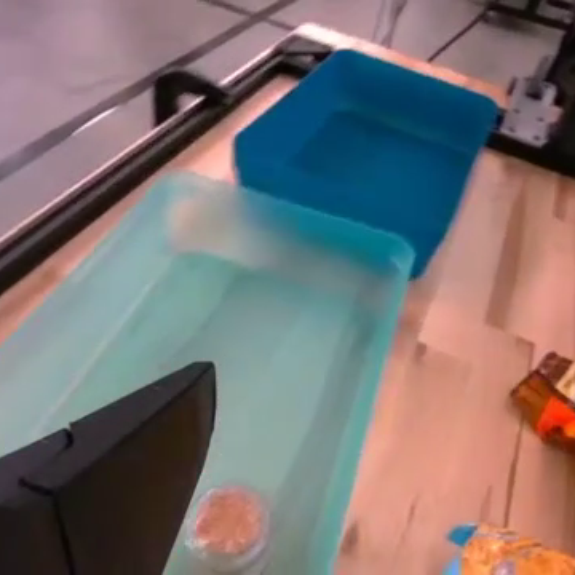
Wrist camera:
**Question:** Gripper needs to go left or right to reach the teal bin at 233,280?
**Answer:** left

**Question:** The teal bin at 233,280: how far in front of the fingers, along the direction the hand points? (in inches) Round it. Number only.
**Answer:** 11

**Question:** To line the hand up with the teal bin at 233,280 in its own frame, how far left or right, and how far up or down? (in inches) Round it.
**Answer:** left by 4, then down by 3

